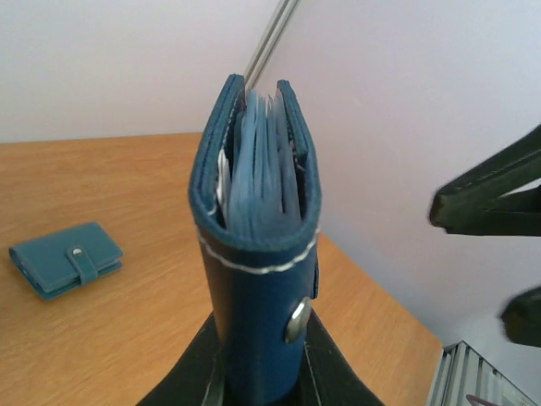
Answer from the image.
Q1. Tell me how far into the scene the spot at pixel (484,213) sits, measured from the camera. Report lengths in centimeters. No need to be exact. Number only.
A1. 12

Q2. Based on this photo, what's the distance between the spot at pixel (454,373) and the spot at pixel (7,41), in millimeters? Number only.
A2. 865

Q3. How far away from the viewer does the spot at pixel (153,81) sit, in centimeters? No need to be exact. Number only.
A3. 67

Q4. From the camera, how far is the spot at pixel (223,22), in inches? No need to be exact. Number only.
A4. 27

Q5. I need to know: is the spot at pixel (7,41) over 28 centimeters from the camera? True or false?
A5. true

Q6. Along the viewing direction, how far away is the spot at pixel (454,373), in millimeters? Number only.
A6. 656

